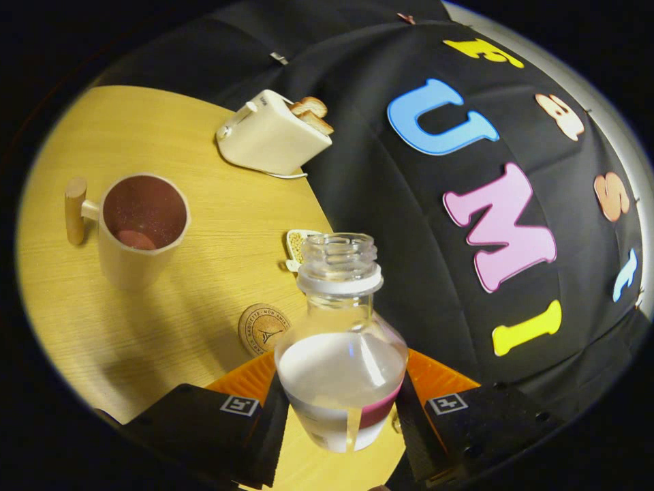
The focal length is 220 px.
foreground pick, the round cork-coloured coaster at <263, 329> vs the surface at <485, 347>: The round cork-coloured coaster at <263, 329>
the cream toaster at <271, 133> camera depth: 34 cm
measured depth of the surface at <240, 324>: 23 cm
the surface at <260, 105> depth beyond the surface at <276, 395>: 22 cm
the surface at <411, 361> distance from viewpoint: 11 cm
